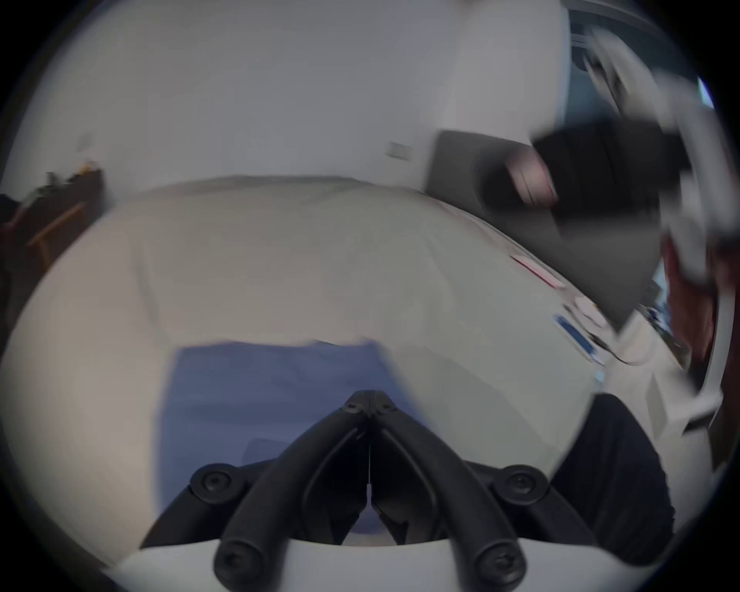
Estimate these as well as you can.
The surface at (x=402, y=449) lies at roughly 6 cm from the camera.
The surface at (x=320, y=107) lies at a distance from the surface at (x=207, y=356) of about 134 cm.
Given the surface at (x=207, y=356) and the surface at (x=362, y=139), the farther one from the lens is the surface at (x=362, y=139).
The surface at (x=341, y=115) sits 98 cm from the camera.
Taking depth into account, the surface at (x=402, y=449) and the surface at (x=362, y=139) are 147 cm apart.
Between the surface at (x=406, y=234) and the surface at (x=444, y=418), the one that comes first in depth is the surface at (x=444, y=418).
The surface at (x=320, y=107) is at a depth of 91 cm.
